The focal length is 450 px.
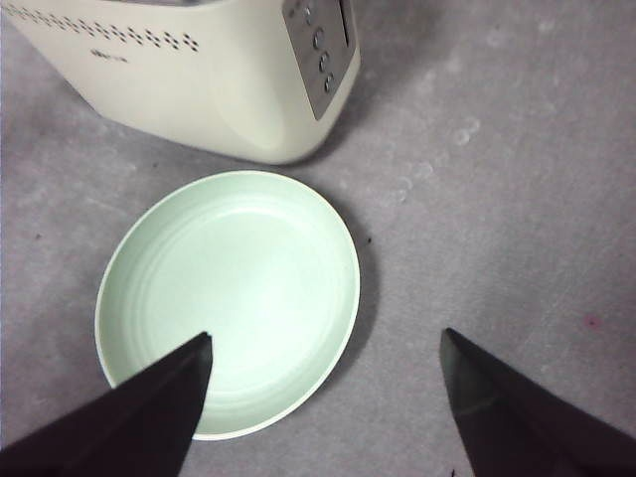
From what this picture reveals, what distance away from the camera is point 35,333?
1.205ft

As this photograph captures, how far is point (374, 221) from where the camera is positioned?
35.6 cm

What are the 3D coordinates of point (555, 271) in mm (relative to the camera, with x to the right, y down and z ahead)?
(160, 24, 315)

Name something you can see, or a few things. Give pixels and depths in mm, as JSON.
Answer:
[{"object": "toaster", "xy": [200, 80], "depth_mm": 292}, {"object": "plate", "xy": [230, 288], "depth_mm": 350}, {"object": "table", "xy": [497, 149], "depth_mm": 362}]

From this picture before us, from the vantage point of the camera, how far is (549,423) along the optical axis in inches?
2.98

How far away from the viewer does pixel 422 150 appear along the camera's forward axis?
0.37 meters

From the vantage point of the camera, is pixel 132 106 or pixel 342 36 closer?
pixel 342 36

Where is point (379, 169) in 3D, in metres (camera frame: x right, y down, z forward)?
(0.044, -0.057, 0.374)

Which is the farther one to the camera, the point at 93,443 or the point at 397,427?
the point at 397,427

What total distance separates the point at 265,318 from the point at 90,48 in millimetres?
224

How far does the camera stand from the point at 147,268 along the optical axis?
0.36 m

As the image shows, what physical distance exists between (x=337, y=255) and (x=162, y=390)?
249mm

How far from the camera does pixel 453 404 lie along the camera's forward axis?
11.2cm

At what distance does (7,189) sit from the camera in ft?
1.43

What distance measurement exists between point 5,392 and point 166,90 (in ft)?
0.87

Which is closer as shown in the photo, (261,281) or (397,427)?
(397,427)

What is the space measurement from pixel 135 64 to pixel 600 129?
1.142ft

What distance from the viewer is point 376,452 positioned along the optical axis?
289mm
